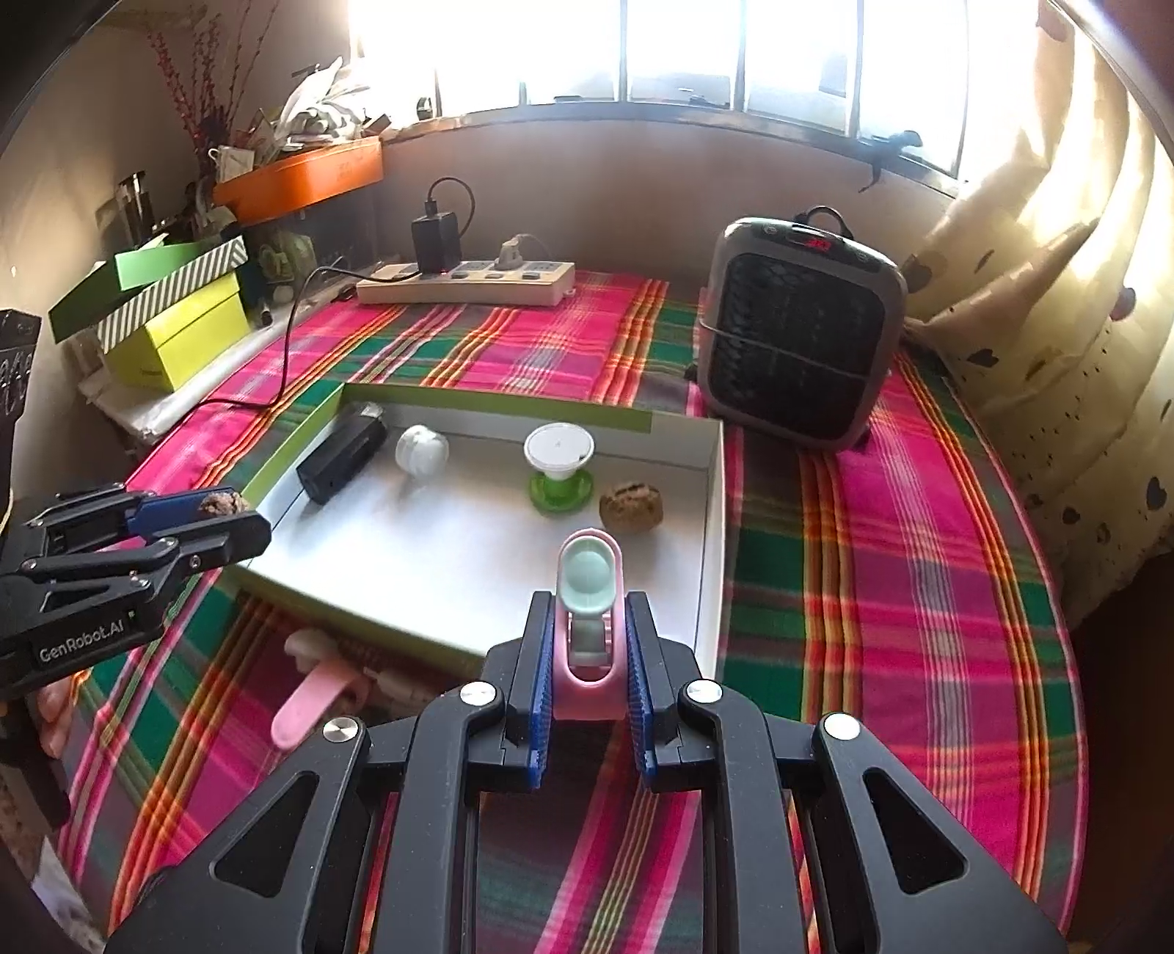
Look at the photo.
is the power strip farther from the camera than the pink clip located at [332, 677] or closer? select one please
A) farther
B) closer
A

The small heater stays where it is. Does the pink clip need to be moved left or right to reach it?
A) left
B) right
B

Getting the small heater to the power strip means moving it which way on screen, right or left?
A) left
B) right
A

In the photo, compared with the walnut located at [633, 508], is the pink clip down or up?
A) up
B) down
B

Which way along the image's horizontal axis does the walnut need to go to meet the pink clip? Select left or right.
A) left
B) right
A

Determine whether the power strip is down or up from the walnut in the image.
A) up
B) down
A

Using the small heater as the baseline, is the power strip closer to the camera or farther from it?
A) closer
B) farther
B

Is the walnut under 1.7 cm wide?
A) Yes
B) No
B

